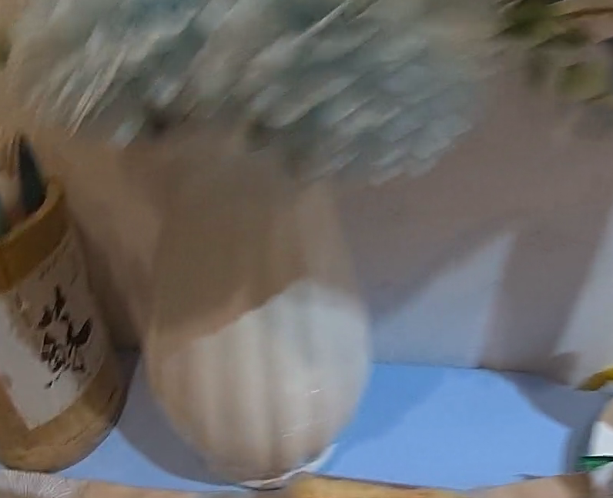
How far is the point at column 411, row 186 away from the wooden pen holder seen at column 11, row 340? Answer: 17.9 cm
Roughly how far is the point at column 524, row 285 from the point at column 419, row 411 in the actual scene? Answer: 8.9 cm
From the viewpoint of this shot, is the wooden pen holder seen at column 11, row 340 under 40 cm away? Answer: yep
From the camera, how far is the point at column 411, row 186? Answer: 20.7 cm
distance from camera to the point at column 419, row 411? Answer: 23.4 cm
